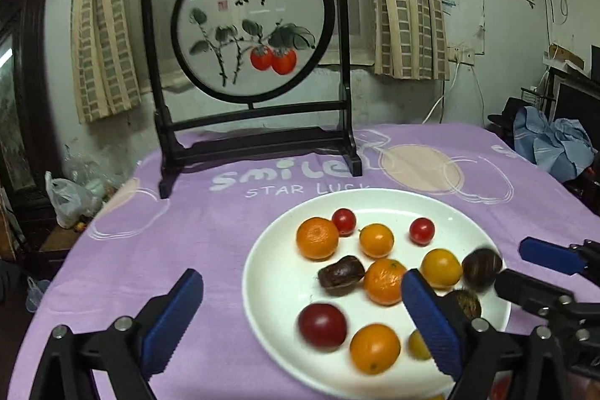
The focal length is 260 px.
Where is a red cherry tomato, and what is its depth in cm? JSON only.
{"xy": [343, 218], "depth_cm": 28.7}
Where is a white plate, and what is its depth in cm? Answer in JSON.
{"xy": [280, 283], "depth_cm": 23.9}
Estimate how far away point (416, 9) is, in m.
0.68
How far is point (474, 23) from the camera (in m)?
0.83
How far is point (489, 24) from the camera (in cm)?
82.5
